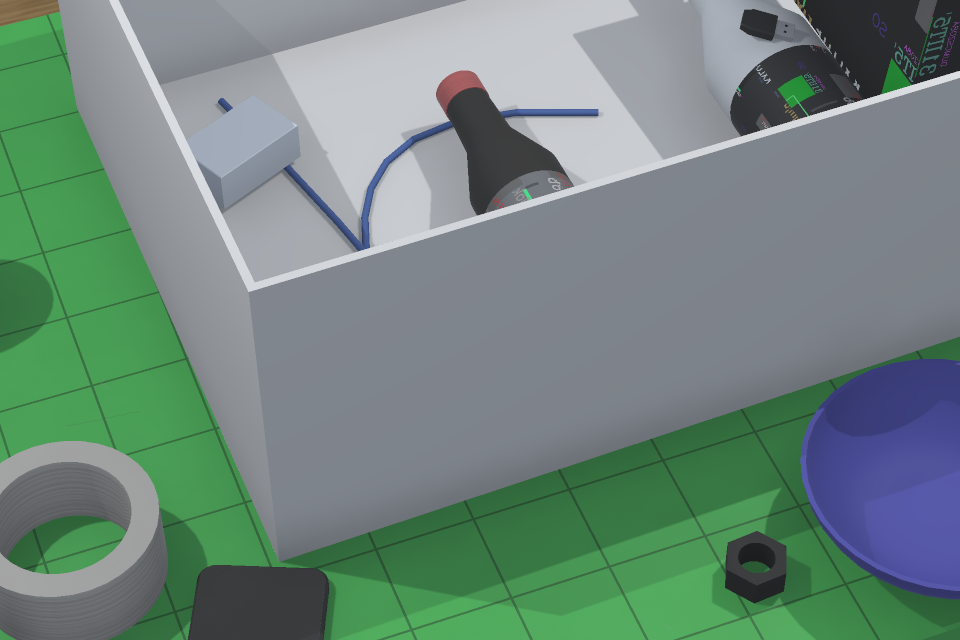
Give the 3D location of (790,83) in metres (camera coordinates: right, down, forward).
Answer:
(0.190, -0.145, 1.508)

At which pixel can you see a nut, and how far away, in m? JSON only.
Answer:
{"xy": [756, 552], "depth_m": 1.355}

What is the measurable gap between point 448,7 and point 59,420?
1.389ft

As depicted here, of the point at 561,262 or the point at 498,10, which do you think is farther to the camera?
the point at 498,10

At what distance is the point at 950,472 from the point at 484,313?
30.2 centimetres

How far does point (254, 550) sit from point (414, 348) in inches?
6.71

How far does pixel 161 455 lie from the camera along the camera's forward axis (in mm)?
1414

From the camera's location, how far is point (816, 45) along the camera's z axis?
153.6 cm

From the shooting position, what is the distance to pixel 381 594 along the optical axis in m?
1.348

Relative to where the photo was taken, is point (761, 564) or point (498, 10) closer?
point (761, 564)

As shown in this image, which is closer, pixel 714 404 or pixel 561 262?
pixel 561 262

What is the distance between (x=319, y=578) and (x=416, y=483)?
0.075m

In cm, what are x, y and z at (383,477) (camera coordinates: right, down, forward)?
(-5.3, 8.6, 134.6)

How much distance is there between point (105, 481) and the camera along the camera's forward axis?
1.354m

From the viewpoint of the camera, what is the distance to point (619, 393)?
1.377m

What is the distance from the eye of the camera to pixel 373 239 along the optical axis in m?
1.524

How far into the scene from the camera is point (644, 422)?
1.406 meters

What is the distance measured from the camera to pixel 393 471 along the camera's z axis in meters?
1.346
